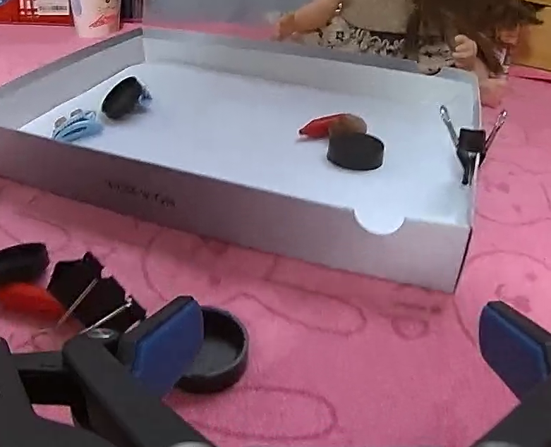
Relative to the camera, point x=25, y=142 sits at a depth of 26.1 centimeters.
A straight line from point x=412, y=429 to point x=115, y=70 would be 38.5 centimeters long.
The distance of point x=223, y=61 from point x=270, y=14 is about 15.5 centimeters.
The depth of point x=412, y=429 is 16.3 centimeters.
